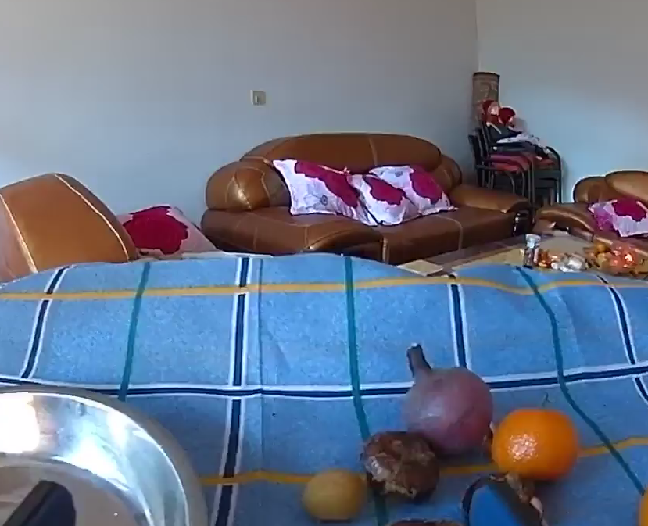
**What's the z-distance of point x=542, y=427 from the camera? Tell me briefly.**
Roughly 21.4 centimetres from the viewpoint.

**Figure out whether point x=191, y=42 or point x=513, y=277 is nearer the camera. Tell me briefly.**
Point x=513, y=277, it seems.

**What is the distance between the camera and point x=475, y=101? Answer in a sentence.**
That's 431.2 centimetres.

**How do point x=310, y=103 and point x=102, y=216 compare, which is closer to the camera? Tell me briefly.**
Should be point x=102, y=216.

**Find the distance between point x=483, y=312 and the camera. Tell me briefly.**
Looks like 33.7 centimetres.

